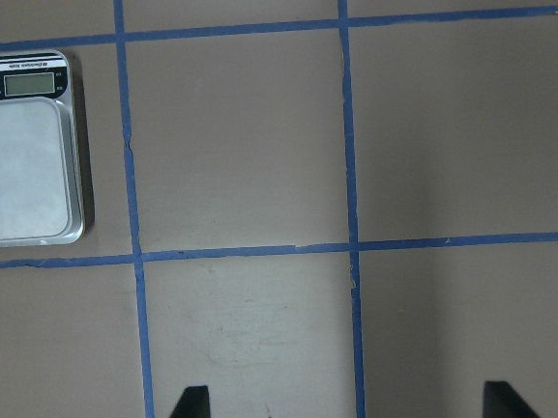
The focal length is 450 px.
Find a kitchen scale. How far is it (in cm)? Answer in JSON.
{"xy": [35, 154], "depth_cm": 46.0}
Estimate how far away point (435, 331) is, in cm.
49.9
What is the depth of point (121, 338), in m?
0.511
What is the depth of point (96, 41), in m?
0.486
